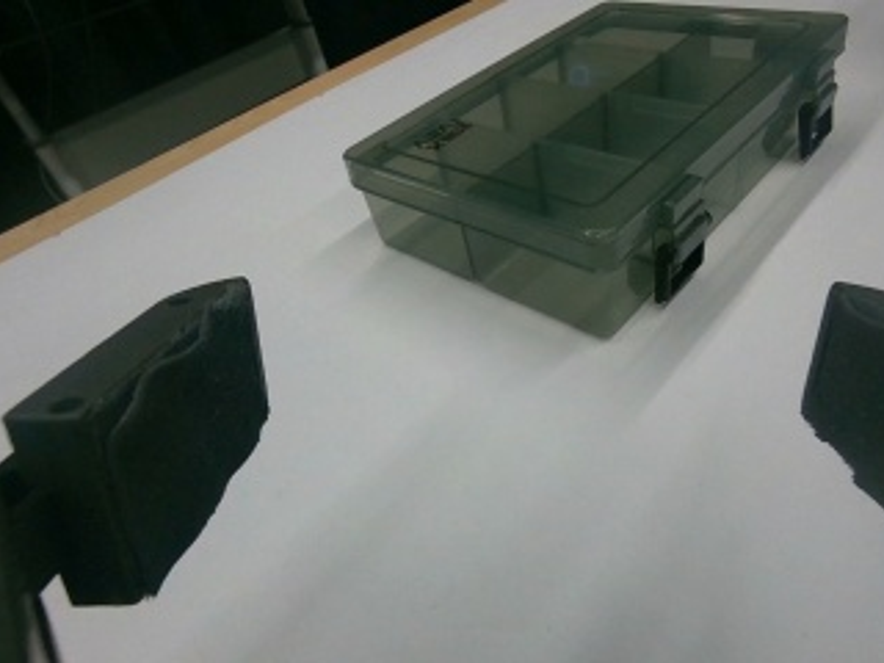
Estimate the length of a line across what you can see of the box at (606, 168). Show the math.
True size ~ 20.9 cm
Endpoints: (439, 264), (844, 33)
Size in pixels = sqrt((844 - 439)**2 + (264 - 33)**2) = 466 px
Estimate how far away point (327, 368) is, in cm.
22.6
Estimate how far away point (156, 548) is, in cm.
7.0
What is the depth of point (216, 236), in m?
0.32
